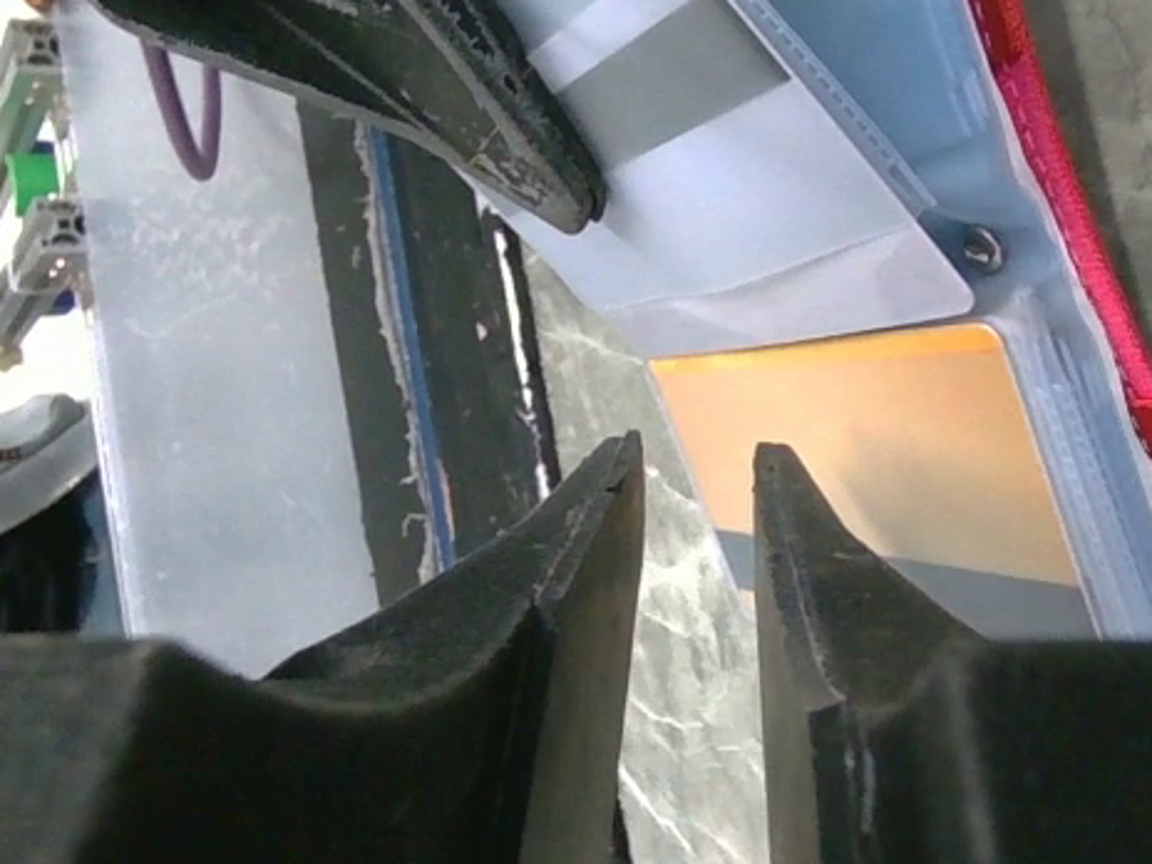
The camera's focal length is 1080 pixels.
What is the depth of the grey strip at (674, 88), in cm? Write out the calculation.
True size ≈ 1.3 cm
Opposite edges: (641, 35), (698, 126)
Size in the image = √((698 - 641)² + (126 - 35)²) = 107 px
Distance = focal length × true size / size in the image = 1080 × 1.3 / 107 = 13.1 cm
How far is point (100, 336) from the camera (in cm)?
67.3
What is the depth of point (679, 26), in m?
0.123
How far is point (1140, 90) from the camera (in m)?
0.155
